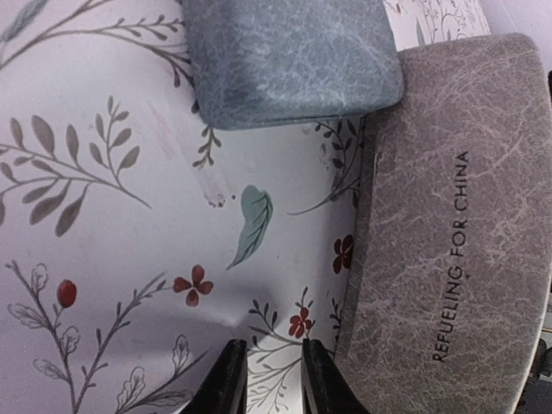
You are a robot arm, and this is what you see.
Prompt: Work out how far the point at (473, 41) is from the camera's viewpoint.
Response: Estimated at 0.076 meters.

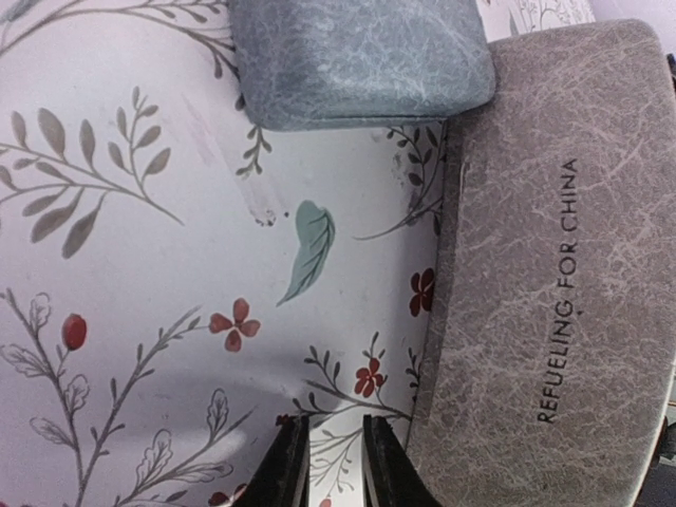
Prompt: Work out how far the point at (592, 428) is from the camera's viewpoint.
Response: Estimated at 0.061 meters.

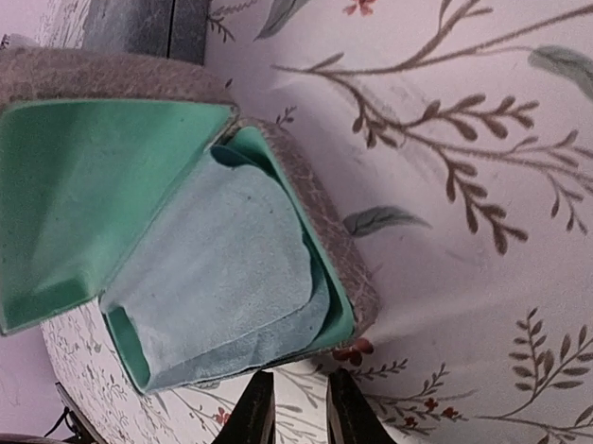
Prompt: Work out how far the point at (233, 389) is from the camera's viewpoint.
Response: Estimated at 0.127 meters.

